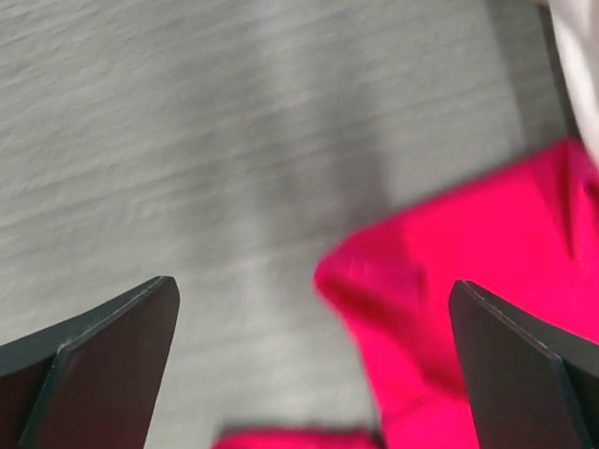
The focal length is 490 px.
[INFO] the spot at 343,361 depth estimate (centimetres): 21.8
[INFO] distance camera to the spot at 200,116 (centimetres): 20.7
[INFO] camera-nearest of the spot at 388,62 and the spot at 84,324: spot at 84,324
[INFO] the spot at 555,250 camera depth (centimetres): 18.9
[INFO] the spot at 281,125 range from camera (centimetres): 20.4
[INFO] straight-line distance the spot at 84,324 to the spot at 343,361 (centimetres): 13.8
